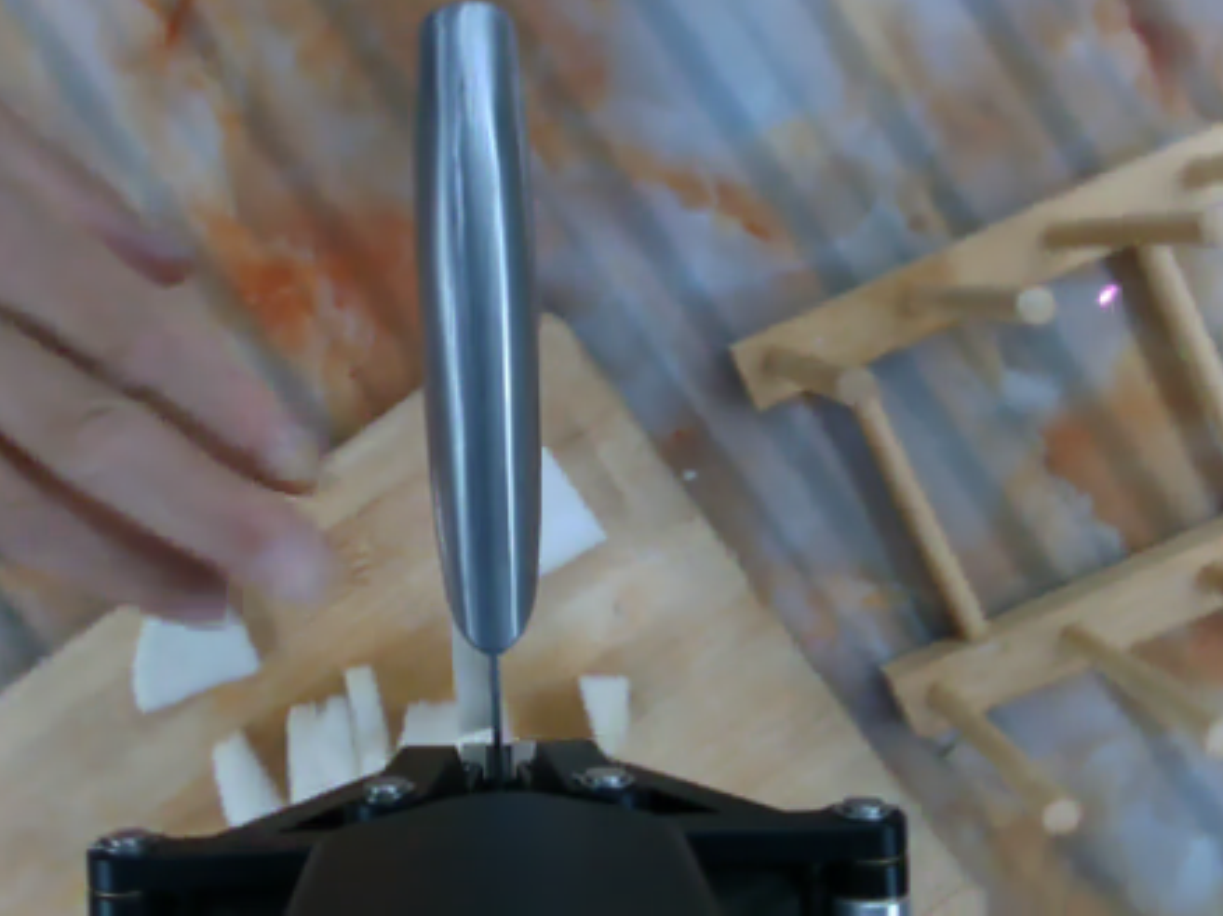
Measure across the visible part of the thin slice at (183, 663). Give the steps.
Real span ≈ 3.7 cm
Endpoints: (134, 665), (257, 660)
Apparent span = √((257 − 134)² + (665 − 660)²) = 123 px
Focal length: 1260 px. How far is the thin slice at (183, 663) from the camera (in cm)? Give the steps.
Depth = focal length × real span ÷ apparent span = 1260 × 3.7 ÷ 123 = 37.9 cm
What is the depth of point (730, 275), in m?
0.392
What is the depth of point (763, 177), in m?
0.389
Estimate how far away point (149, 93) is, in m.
0.395
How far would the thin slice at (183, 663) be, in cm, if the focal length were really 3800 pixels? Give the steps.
Depth = focal length × real span ÷ apparent span = 3800 × 3.7 ÷ 123 = 114.3 cm
